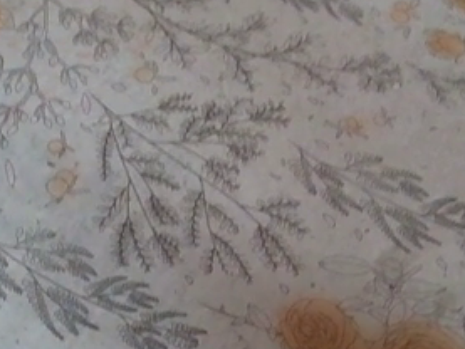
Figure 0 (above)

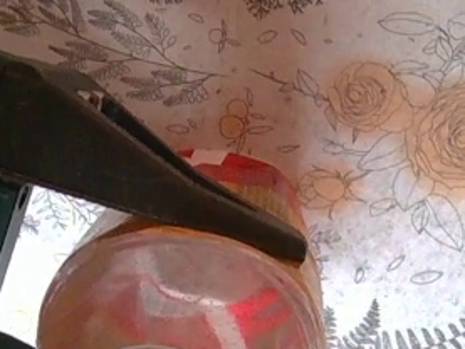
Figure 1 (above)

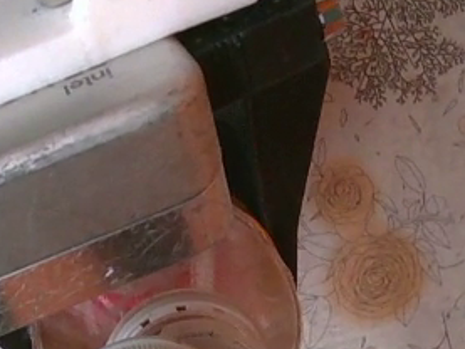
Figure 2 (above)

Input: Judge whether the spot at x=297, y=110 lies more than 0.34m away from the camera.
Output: no
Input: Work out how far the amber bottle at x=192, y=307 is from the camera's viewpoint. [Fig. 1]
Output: 0.133m
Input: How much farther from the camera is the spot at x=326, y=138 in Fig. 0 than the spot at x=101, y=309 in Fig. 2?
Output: 0.162m
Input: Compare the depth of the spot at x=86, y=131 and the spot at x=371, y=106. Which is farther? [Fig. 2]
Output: the spot at x=371, y=106
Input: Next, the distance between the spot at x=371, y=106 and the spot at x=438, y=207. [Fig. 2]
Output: 0.056m
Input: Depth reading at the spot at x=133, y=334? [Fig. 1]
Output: 0.132m
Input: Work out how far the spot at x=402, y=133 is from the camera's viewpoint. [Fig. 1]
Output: 0.270m
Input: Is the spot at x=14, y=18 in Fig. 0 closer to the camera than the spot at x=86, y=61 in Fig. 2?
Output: no
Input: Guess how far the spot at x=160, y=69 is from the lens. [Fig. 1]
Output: 0.271m
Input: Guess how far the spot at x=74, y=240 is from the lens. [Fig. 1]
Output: 0.281m
